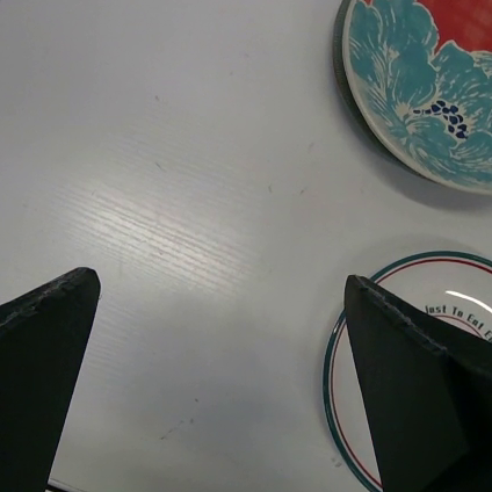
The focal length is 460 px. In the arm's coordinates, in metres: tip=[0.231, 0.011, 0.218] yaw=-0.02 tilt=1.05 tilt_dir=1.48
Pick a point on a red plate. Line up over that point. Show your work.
Red plate: pixel (475, 65)
Going straight down, the gripper lands at: (197, 297)
Error right in the image ≈ 0.217 m
Error up in the image ≈ 0.185 m
Image right, in the arm's axes = (cos(yaw), sin(yaw)) = (cos(-0.02), sin(-0.02)) = (1.000, -0.020)
Image up, in the arm's axes = (-sin(yaw), cos(yaw)) = (0.020, 1.000)
Move = error right · image right + error up · image up = 0.217 · (1.000, -0.020) + 0.185 · (0.020, 1.000) = (0.221, 0.181) m
Target = tip + move = (0.231, 0.011) + (0.221, 0.181) = (0.452, 0.192) m
Distance to move = √(0.221² + 0.181²) = 0.286 m
Lined up to begin with (within 0.02 m)? 0.286 ≥ 0.02, so no
